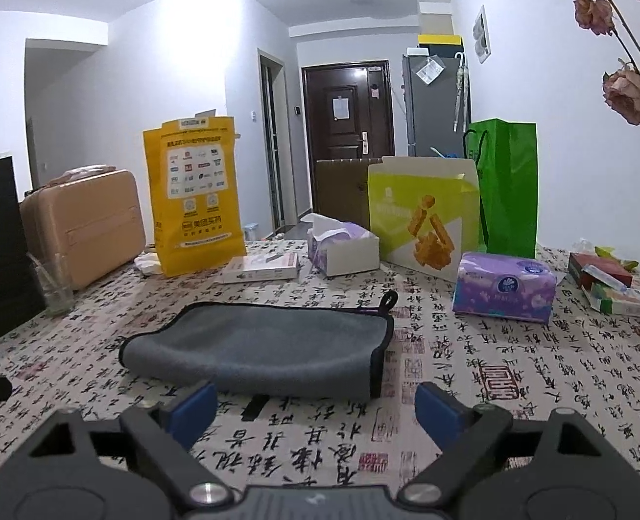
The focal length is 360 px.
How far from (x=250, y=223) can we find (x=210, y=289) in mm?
2852

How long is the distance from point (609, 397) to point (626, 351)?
113 mm

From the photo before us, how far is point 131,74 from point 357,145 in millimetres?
3020

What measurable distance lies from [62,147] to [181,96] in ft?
5.71

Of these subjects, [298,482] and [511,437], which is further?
[298,482]

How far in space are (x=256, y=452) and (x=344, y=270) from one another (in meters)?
0.41

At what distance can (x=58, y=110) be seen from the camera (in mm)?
3103

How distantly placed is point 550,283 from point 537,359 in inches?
4.21

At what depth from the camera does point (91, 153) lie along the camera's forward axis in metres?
3.16

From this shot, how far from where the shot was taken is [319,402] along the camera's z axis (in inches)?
12.47

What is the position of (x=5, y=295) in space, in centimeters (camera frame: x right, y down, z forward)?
(-59.3, 4.6, 49.2)

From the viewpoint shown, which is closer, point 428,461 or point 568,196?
point 428,461

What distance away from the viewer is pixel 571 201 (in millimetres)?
998

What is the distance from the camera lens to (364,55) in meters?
4.31

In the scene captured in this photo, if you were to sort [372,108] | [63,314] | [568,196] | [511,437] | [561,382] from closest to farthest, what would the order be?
[511,437] → [561,382] → [63,314] → [568,196] → [372,108]

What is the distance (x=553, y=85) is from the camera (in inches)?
39.81

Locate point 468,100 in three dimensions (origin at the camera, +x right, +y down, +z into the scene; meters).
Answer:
(1.273, -1.411, 2.760)

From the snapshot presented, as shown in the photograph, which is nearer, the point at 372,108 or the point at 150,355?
the point at 150,355

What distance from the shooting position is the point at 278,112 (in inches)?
161.53

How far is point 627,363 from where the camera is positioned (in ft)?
0.98

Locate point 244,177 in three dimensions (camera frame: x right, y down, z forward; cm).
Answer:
(-68.7, -76.3, 325.4)

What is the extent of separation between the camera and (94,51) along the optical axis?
281.9cm

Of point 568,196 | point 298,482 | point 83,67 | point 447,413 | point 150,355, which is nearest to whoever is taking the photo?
point 447,413
